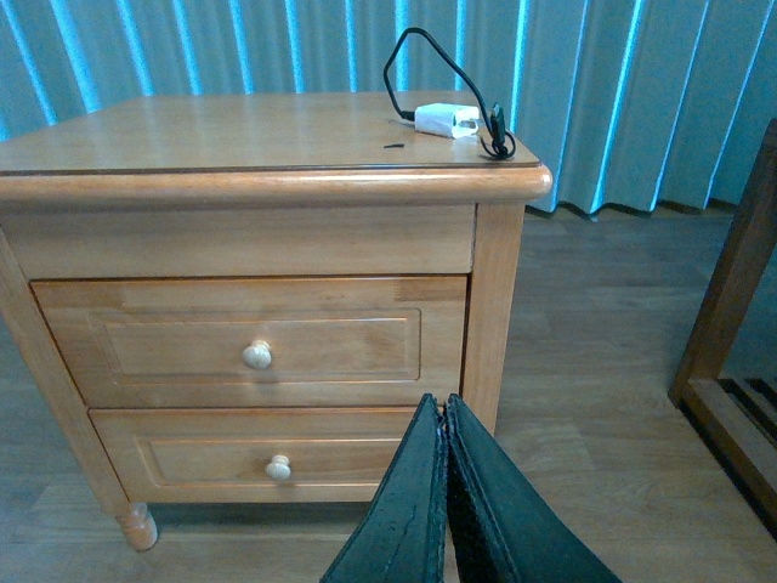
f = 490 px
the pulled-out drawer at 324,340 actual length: 14.4 inches
